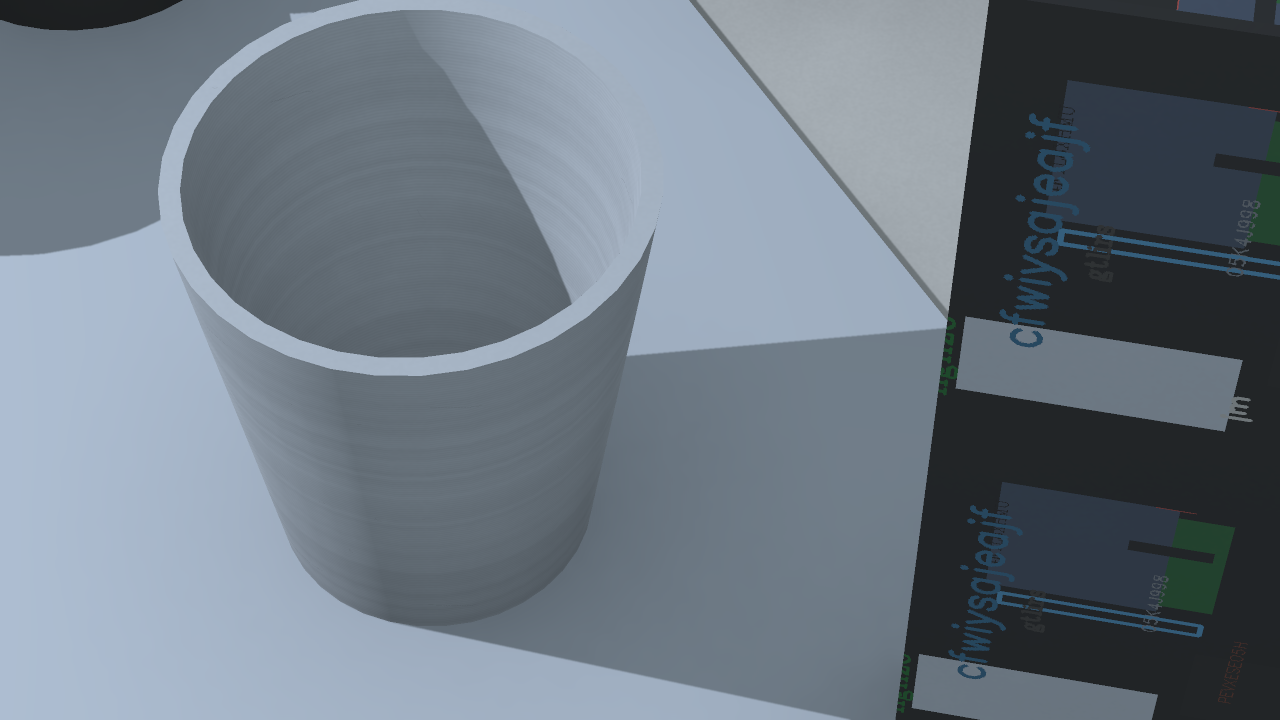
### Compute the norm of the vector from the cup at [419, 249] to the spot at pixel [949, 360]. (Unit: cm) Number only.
14.2

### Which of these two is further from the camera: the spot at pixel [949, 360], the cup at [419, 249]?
cup at [419, 249]

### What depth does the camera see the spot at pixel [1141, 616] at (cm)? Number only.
39.2

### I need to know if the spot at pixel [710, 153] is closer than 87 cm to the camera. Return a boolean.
True

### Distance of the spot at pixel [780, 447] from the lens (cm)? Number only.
49.8

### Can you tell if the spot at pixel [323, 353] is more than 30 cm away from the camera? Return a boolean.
True

